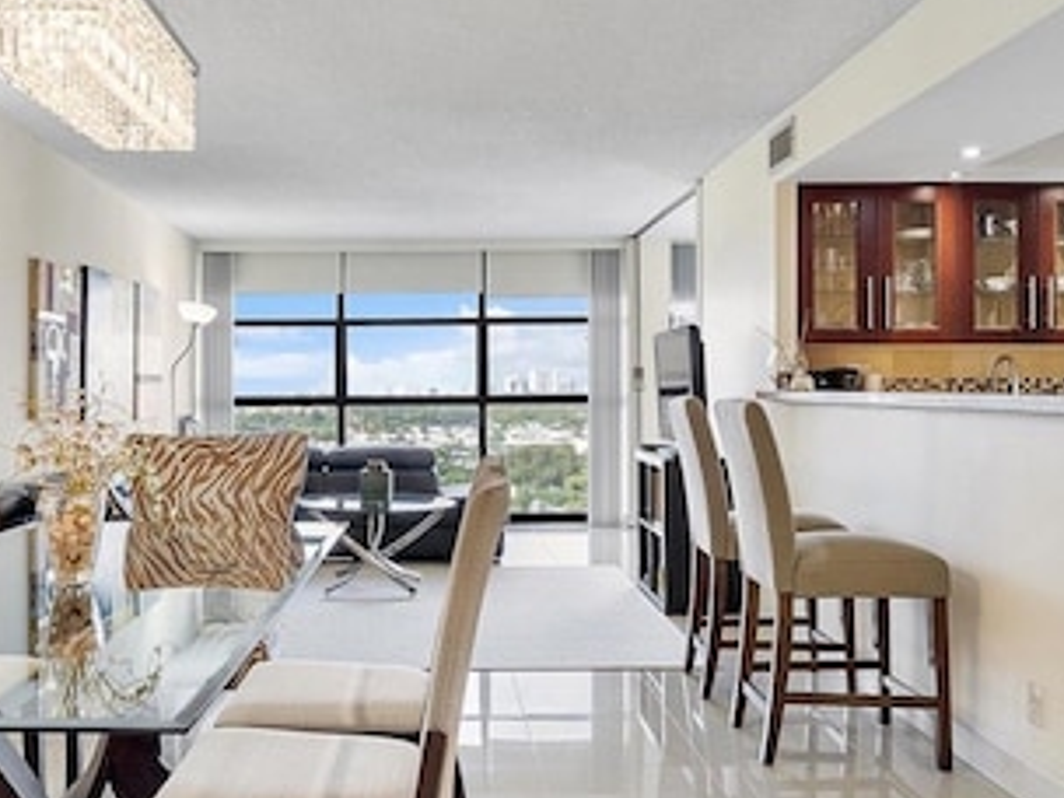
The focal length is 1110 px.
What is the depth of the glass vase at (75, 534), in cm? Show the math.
Edges: (72, 489), (67, 583)
Actual size ~ 21.2 cm
Apparent size = sqrt((72 - 67)**2 + (583 - 489)**2) = 94 px
Distance from the camera = focal length * actual size / apparent size = 1110 * 21.2 / 94 = 250.3 cm
